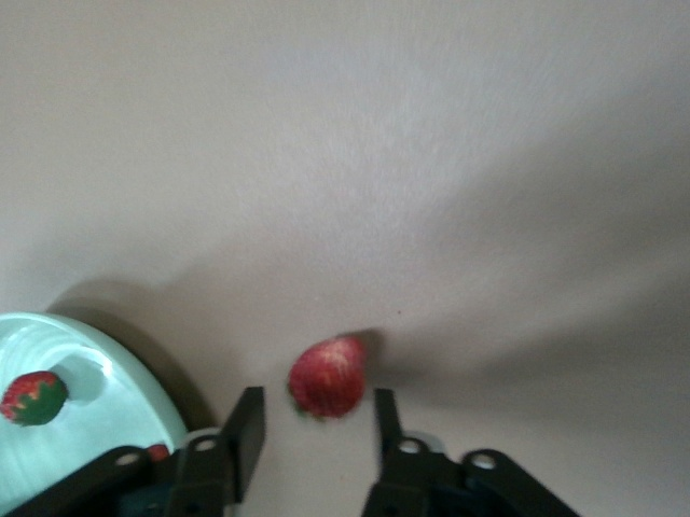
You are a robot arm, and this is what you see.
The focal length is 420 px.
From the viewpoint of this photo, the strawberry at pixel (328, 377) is 13 cm away.
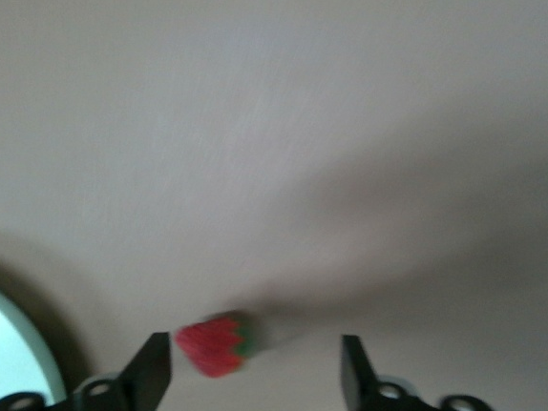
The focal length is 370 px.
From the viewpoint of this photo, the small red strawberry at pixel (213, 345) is 18 cm away.
